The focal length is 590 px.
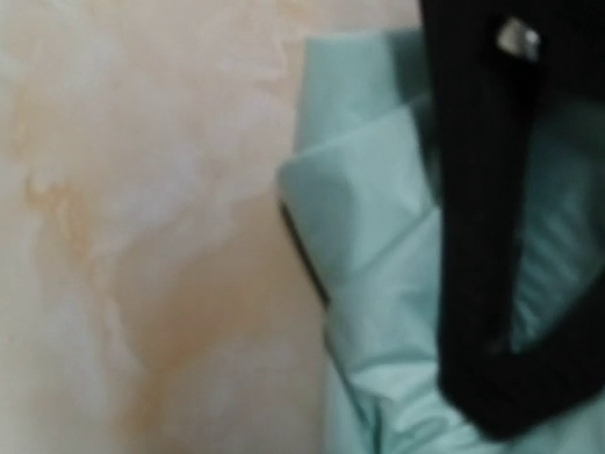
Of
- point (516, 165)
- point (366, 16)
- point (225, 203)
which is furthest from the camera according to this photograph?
point (366, 16)

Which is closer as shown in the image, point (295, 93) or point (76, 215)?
point (76, 215)

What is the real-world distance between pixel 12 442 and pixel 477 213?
0.080 metres

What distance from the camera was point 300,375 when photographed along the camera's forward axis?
11.4 centimetres

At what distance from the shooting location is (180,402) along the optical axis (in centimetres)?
9.9

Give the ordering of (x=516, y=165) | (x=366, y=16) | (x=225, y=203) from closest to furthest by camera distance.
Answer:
(x=516, y=165) < (x=225, y=203) < (x=366, y=16)

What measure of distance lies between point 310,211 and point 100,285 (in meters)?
0.041

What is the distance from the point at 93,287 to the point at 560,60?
0.080m

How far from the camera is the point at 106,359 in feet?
0.309

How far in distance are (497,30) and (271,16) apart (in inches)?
2.99

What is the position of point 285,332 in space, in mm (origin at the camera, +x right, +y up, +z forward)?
(-3, -21, 115)

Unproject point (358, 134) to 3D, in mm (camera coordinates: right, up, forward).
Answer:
(10, 16, 104)

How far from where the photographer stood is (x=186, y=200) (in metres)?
0.112

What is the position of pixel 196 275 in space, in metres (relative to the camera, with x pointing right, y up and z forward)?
(-0.020, -0.009, 0.108)

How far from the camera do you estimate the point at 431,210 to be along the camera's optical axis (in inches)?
4.10

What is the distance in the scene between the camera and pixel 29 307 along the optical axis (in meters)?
0.090

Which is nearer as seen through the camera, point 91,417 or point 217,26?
point 91,417

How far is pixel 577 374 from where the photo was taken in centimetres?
8.6

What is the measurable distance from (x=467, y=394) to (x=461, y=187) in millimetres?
38

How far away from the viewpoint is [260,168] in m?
0.124

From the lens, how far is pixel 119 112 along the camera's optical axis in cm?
11.0

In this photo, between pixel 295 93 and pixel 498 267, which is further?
pixel 295 93

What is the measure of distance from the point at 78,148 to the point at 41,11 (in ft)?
0.099
